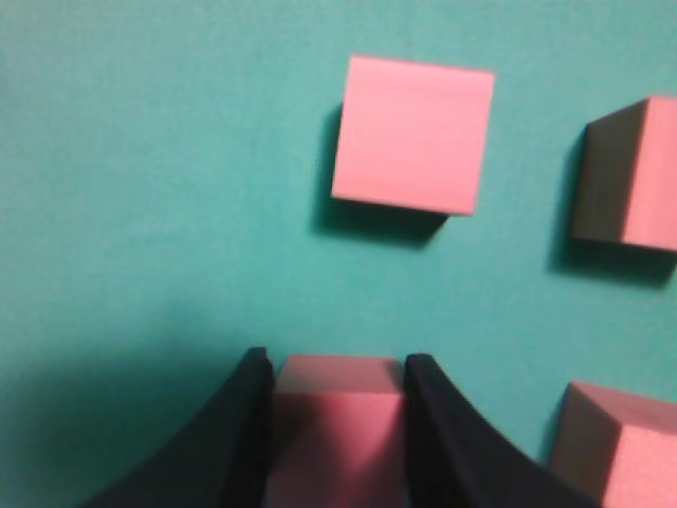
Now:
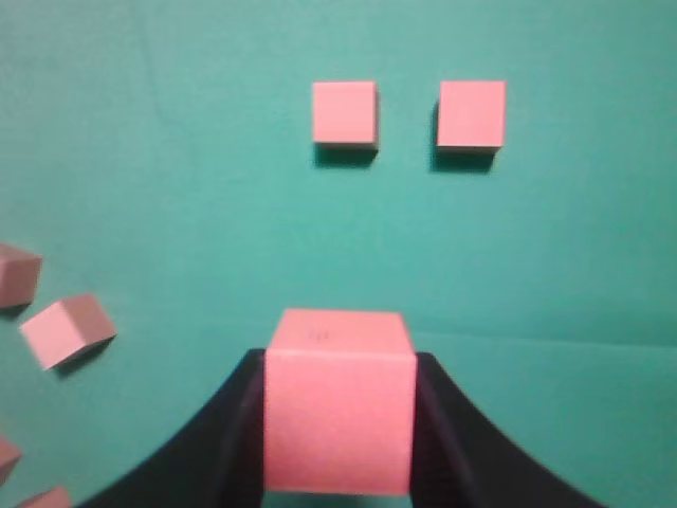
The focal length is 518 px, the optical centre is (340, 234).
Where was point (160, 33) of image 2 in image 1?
out of view
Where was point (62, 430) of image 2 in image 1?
out of view
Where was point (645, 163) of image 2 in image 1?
out of view
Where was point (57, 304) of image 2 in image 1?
out of view
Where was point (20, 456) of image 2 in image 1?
out of view
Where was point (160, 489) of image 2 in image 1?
on the gripper
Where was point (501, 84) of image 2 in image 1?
out of view
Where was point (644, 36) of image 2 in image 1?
out of view
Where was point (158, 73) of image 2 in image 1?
out of view
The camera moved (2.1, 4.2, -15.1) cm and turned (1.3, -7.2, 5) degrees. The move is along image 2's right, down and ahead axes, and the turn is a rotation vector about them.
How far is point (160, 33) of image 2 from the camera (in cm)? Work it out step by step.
Same point in image 1: out of view, so can't triangulate
Depth ≈ 29.9 cm
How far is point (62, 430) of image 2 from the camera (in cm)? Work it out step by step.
Same point in image 1: out of view, so can't triangulate
Depth ≈ 32.4 cm
